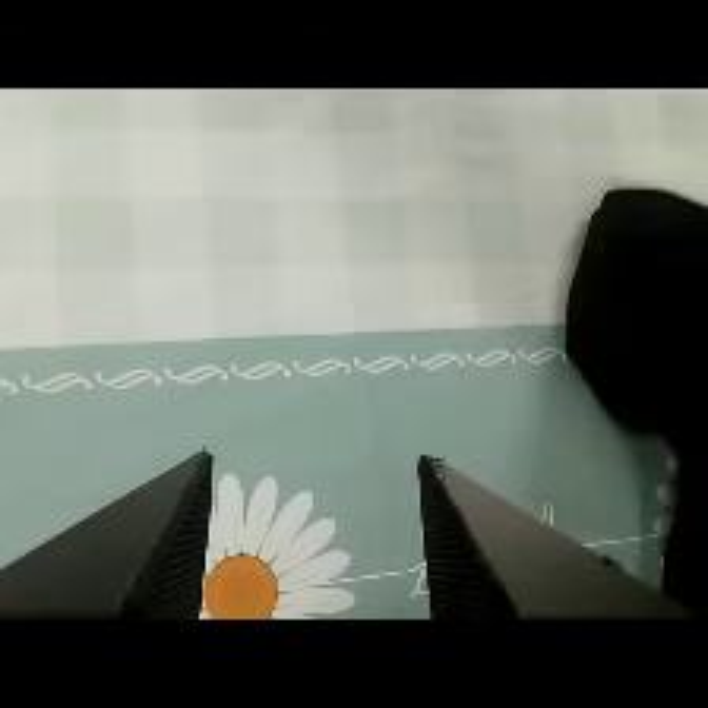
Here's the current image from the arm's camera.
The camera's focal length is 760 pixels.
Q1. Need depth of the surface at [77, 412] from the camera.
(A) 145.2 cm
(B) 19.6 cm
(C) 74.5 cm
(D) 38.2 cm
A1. D

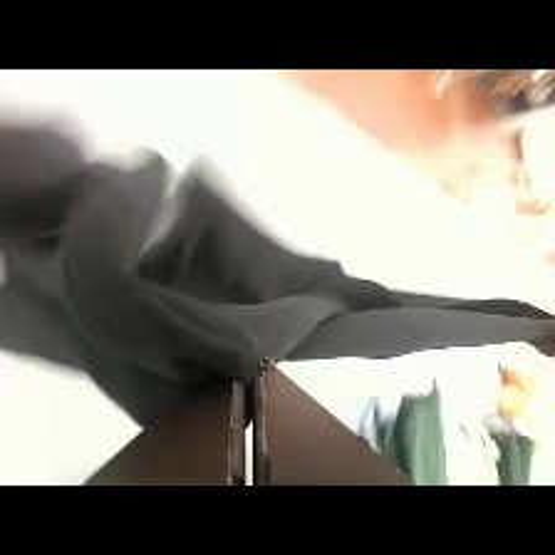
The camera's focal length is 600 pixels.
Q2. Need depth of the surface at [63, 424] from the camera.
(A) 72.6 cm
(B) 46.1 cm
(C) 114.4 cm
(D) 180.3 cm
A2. B

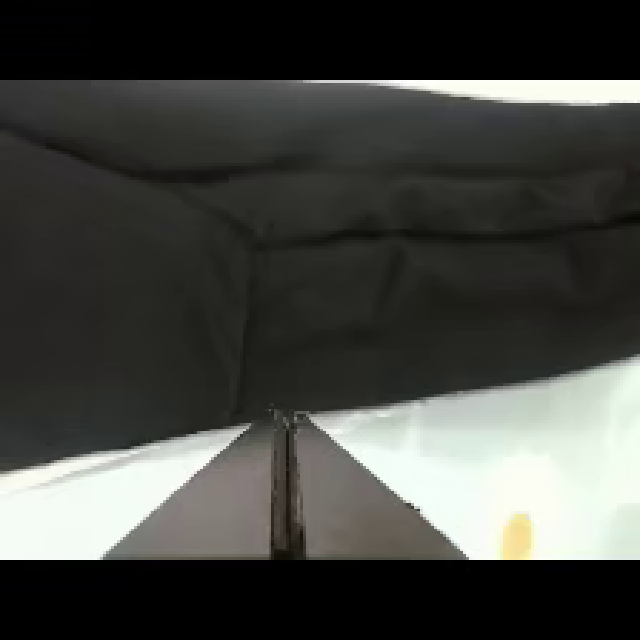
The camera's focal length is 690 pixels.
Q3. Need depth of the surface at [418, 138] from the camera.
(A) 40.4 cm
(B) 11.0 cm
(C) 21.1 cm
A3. A

